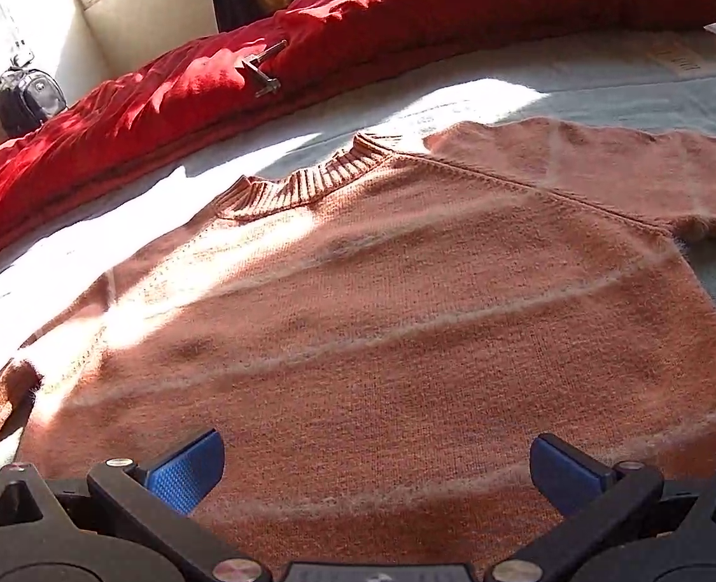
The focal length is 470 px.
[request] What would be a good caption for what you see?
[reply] An open gripper faces a striped sweater laid out in patchy sunlight.
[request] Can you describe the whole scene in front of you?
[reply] A knitted garment with pale stripes is spread out on a light cloth surface, with bright sunlight falling across part of it. Behind it lies a bunched-up red fabric with a small metallic object resting on it. My two gripper fingers with blue pads are open at the bottom of the view.
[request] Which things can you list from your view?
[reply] I can see a striped sweater, a red quilted fabric, a pale cloth, a small metallic object, a black bag-like item and my gripper fingers.
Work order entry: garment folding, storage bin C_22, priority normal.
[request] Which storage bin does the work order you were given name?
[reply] The work order names storage bin C_22.
[request] Figure out whether the point at x=81, y=139 or the point at x=422, y=340 is nearer the camera.
[reply] The point at x=422, y=340
[request] Depth estimate for the red quilt seen at x=396, y=15, please. No need to be exact. Write numbers in words.
[reply] Fifty-eight centimetres
[request] For this image, determine the depth of the point at x=193, y=493. No need to be exact. Write numbers in words.
[reply] Eleven centimetres
[request] Does the sweater seen at x=396, y=321 lie beyond 50 centimetres of the camera? Reply YES or NO.
[reply] NO
